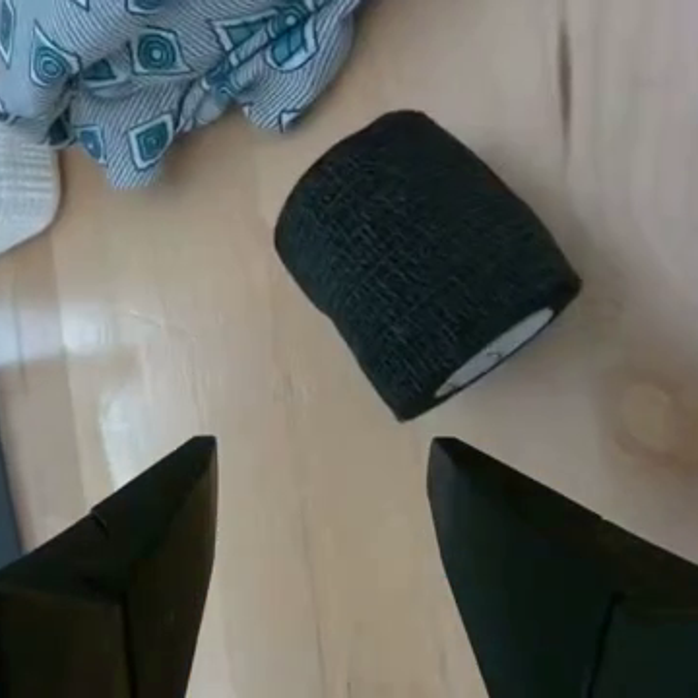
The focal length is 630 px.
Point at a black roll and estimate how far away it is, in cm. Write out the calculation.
Position in the image: (429, 262)
Edges: (330, 319), (506, 189)
Apparent span = √((506 - 330)² + (319 - 189)²) = 219 px
Actual span ≈ 4.6 cm
Depth = focal length · actual span / apparent span = 630 · 4.6 / 219 = 13.2 cm
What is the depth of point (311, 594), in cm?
20.2
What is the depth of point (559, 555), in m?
0.067
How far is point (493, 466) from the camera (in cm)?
9.3
